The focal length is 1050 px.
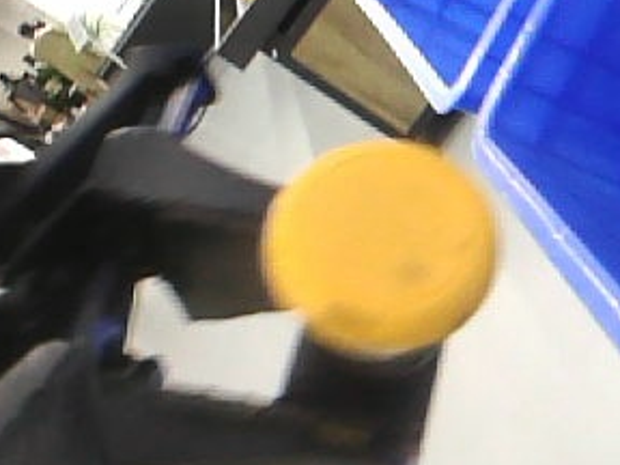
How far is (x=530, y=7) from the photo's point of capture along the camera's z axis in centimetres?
55.8

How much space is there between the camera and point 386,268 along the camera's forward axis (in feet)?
0.564

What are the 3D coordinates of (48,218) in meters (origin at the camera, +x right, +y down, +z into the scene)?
(-0.054, -0.003, 0.225)

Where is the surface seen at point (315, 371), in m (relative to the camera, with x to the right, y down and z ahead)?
(0.001, 0.026, 0.203)

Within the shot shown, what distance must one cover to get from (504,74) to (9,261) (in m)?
0.352

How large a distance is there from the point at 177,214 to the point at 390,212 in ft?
0.217

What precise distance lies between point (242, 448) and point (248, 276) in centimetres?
4.3

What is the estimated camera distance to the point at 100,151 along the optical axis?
23.8cm

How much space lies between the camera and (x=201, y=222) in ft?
0.740

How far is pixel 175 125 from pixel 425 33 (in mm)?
601

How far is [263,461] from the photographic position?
0.195 metres

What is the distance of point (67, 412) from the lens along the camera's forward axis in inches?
4.26

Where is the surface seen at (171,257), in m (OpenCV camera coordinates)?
(-0.031, 0.005, 0.237)

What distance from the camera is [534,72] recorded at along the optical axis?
51.1 cm

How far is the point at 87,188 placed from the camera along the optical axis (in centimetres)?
23.3

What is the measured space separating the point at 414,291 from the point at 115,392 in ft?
0.207

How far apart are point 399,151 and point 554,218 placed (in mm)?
249

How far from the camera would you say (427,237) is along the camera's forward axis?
17.3 cm
